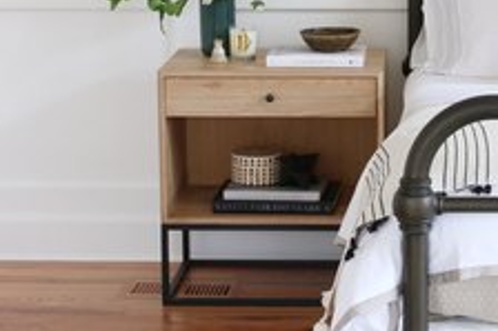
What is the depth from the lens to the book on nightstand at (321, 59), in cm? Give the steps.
Opposite edges: (265, 59), (366, 57)
True size parallel to the image plane ≈ 26.8 cm
Apparent size = √((366 - 265)² + (59 - 57)²) = 101 px
Focal length ≈ 1530 px
Depth = focal length × true size / apparent size = 1530 × 26.8 / 101 = 406.0 cm
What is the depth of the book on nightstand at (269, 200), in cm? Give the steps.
Opposite edges: (214, 199), (339, 197)
True size parallel to the image plane ≈ 33.1 cm
Apparent size = √((339 - 214)² + (199 - 197)²) = 125 px
Depth = focal length × true size / apparent size = 1530 × 33.1 / 125 = 405.1 cm
